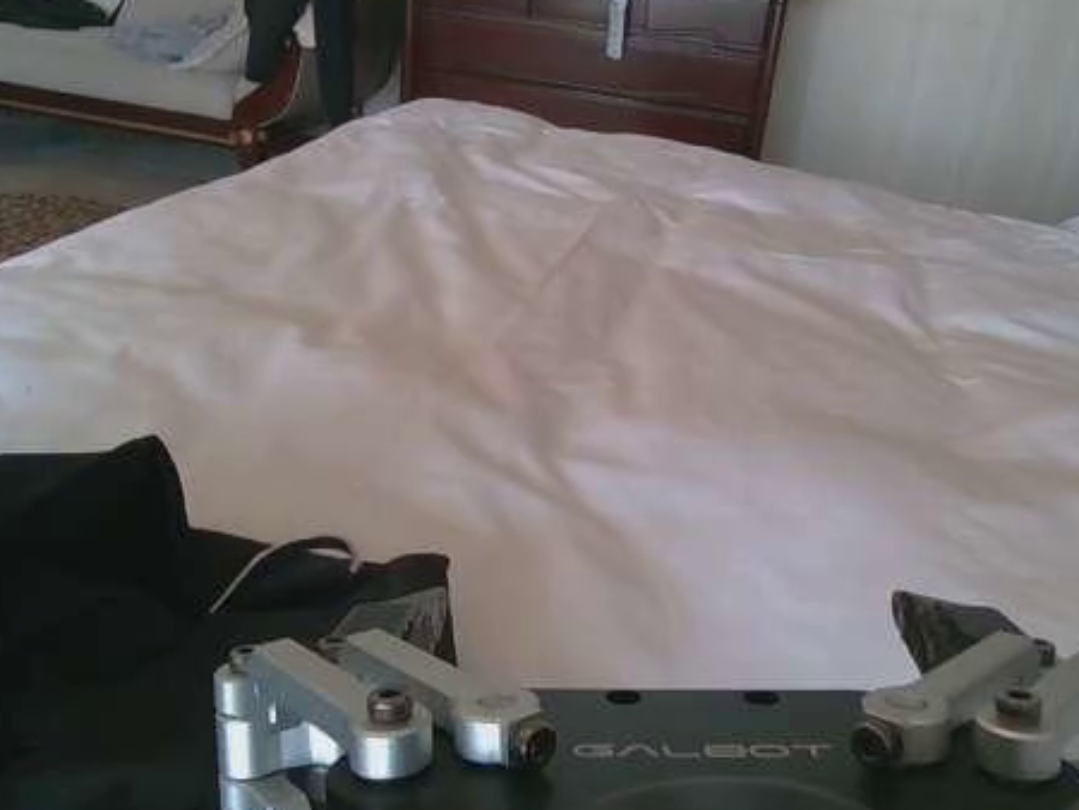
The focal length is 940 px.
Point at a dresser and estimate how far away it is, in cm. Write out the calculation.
Location: (504, 13)
Edges: (409, 7), (773, 67)
Size in pixels = sqrt((773 - 409)^2 + (67 - 7)^2) = 369 px
True size ≈ 114.4 cm
Depth = focal length * true size / size in pixels = 940 * 114.4 / 369 = 291.4 cm
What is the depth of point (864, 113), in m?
3.27
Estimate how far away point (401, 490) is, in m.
0.51
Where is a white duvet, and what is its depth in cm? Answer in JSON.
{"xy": [696, 399], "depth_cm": 66.3}
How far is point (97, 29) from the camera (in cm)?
334.6
